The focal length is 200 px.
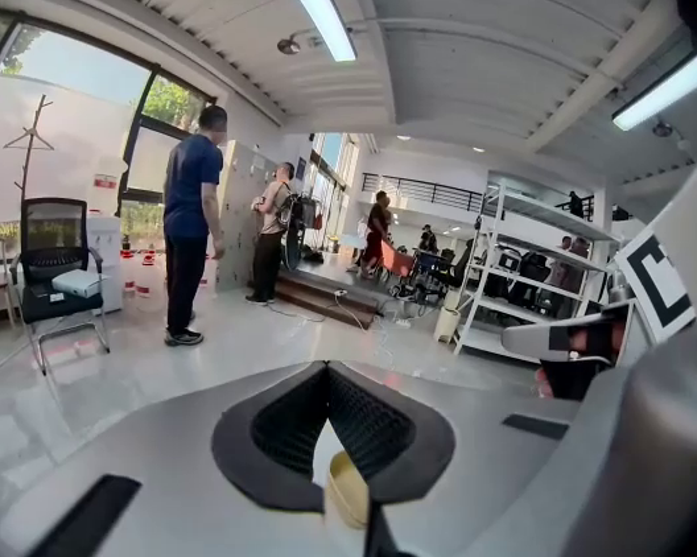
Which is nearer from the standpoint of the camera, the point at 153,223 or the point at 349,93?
the point at 153,223

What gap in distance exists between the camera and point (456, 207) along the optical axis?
4755mm

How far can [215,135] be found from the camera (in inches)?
35.33

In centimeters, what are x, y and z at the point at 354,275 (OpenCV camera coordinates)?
(11.2, -6.0, 369.7)

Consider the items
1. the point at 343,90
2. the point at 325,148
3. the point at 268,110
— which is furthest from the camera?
the point at 325,148

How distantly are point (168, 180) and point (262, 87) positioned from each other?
2359 millimetres

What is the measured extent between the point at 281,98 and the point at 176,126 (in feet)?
5.178

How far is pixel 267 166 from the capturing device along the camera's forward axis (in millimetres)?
2302

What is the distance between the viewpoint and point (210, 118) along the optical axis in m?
0.829

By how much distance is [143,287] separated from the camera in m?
1.202

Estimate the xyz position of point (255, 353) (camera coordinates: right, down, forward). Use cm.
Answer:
(-69.4, 57.7, 136.2)

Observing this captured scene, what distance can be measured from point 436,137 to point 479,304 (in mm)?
2159

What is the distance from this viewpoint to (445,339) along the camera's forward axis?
234.6 cm

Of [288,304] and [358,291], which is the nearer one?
[288,304]

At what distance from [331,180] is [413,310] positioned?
382.6 centimetres

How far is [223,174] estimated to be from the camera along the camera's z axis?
177.8 cm

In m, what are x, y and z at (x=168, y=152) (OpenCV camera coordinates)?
(-2.073, -1.476, 1.503)

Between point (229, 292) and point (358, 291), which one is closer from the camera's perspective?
point (229, 292)

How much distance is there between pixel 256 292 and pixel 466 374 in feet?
7.893

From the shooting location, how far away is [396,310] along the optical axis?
2754mm

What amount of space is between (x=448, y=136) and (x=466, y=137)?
0.810 feet

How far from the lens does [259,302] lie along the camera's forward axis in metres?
2.197

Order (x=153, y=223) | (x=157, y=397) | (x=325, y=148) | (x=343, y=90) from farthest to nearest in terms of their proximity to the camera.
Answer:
(x=325, y=148), (x=343, y=90), (x=153, y=223), (x=157, y=397)
